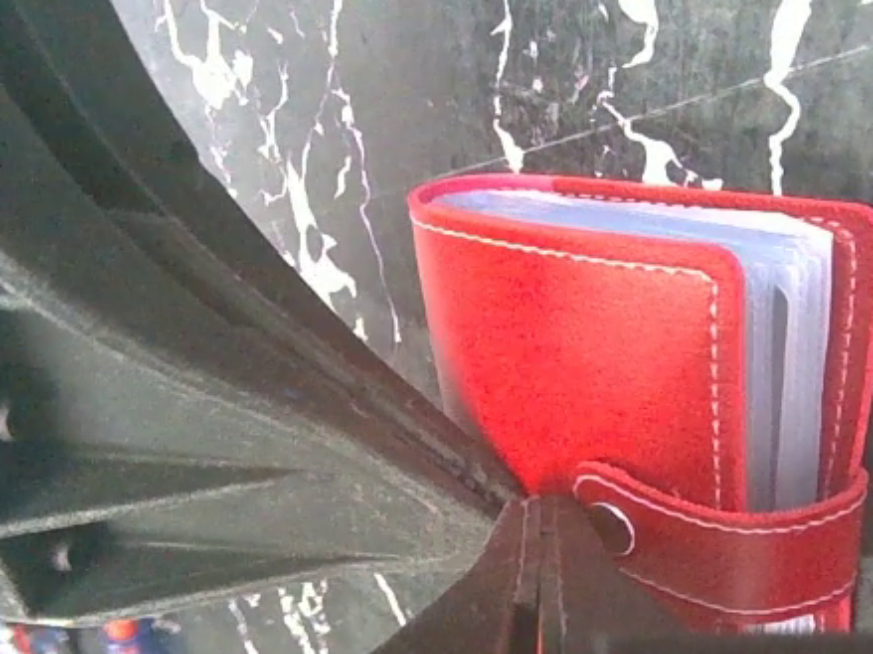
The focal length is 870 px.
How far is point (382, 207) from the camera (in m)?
0.185
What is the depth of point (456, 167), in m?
0.166
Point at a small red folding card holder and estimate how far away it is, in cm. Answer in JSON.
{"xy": [587, 319], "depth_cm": 12.6}
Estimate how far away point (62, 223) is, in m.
0.105
